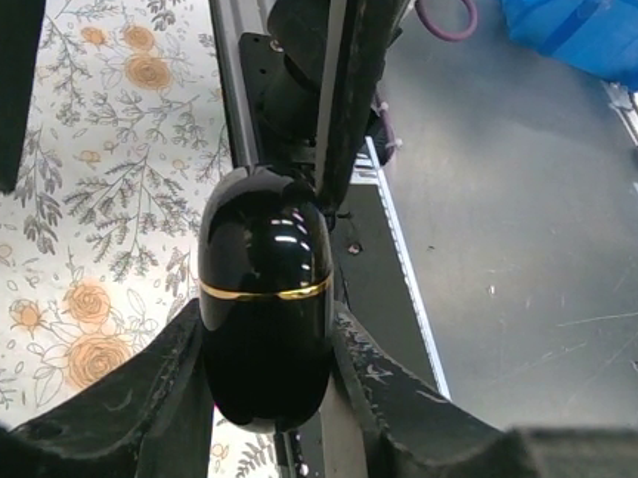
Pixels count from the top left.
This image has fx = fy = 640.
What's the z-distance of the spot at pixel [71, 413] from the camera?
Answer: Roughly 7.9cm from the viewpoint.
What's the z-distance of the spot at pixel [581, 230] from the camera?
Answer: Roughly 64.9cm from the viewpoint.
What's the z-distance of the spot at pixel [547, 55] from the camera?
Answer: Roughly 80.8cm from the viewpoint.
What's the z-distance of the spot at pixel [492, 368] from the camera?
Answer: Roughly 51.2cm from the viewpoint.
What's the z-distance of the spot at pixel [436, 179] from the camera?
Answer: Roughly 60.2cm from the viewpoint.
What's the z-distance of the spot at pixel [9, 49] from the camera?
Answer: Roughly 12.1cm from the viewpoint.
